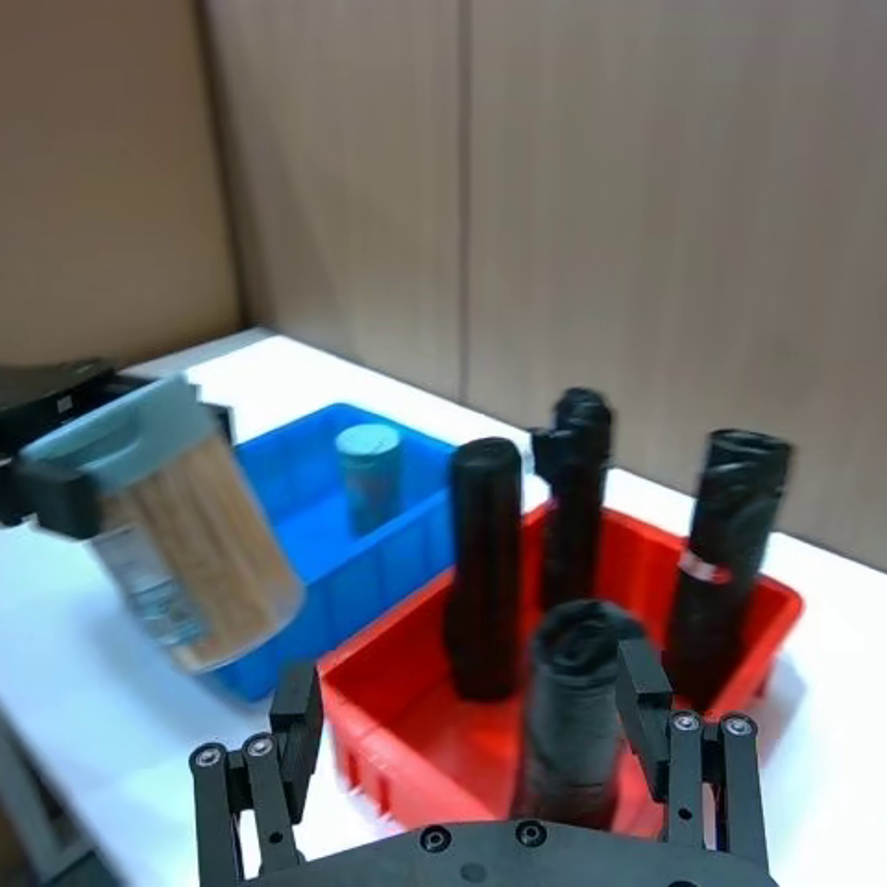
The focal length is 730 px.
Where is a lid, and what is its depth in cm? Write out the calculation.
Location: (132, 435)
Endpoints: (100, 407), (139, 478)
Span in the image = √((139 − 100)² + (478 − 407)²) = 81 px
True span ≈ 2.1 cm
Distance = focal length × true span ÷ span in the image = 730 × 2.1 ÷ 81 = 18.9 cm
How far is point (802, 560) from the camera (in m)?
0.568
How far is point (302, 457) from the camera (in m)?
0.617
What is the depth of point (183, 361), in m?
0.893
